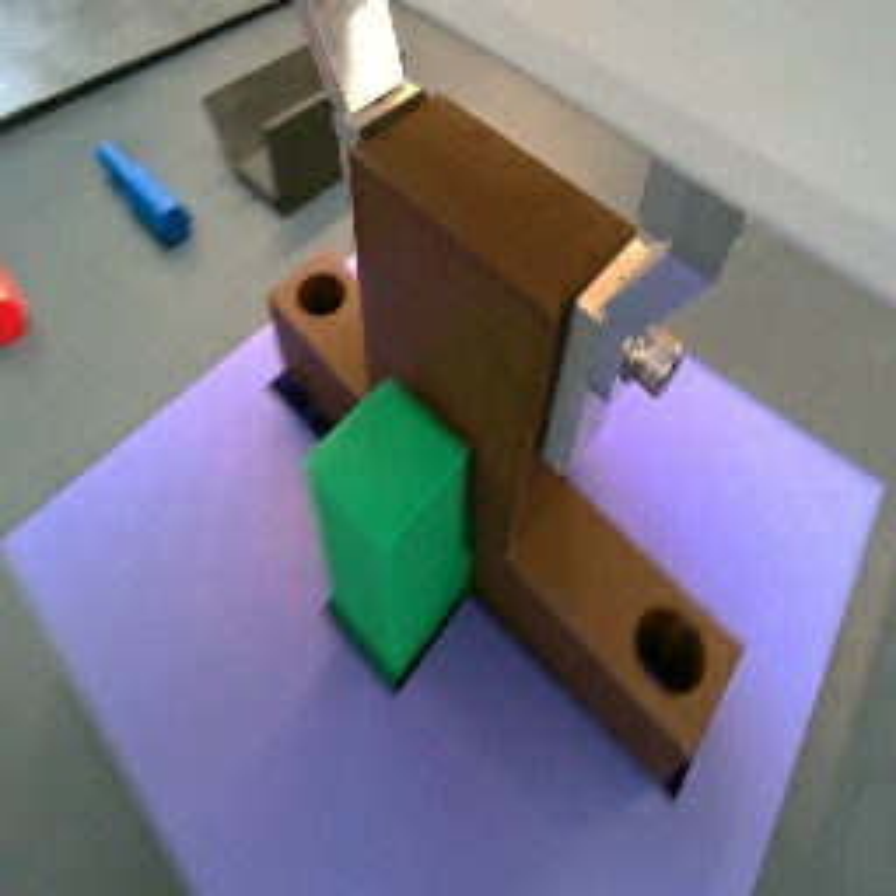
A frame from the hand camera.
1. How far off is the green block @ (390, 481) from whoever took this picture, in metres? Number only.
0.135
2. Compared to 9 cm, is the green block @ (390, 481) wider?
No.
